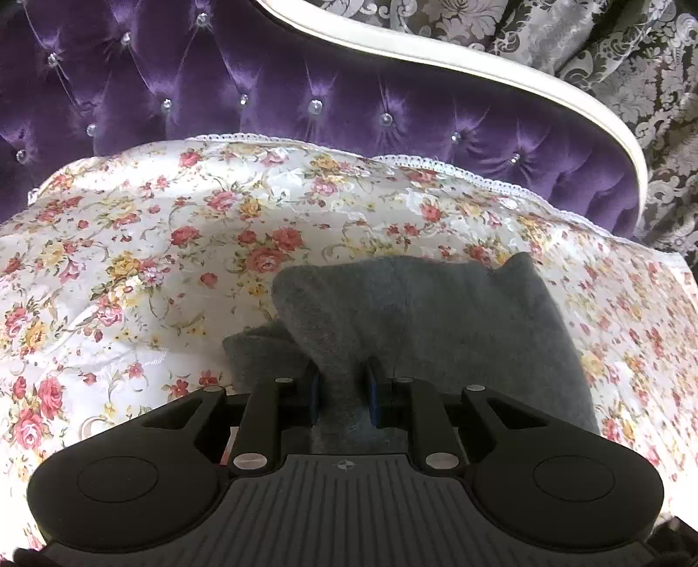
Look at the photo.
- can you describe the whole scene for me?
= a bed with a shiny white cover printed with red, pink and yellow flowers fills most of the view, with a dark grey piece of fabric lying on it. behind it is a purple tufted headboard with sparkly buttons and a pale curved trim, and patterned grey drapery hangs at the upper right. a black two-fingered gripper comes in from the bottom edge.
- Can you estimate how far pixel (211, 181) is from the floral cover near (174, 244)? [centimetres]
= 8.1
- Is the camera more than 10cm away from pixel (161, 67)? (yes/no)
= yes
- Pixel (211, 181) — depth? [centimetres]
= 27.0
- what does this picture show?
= a black gripper is reaching toward a crumpled grey cloth lying on a floral bedspread.
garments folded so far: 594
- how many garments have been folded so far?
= 594 garments
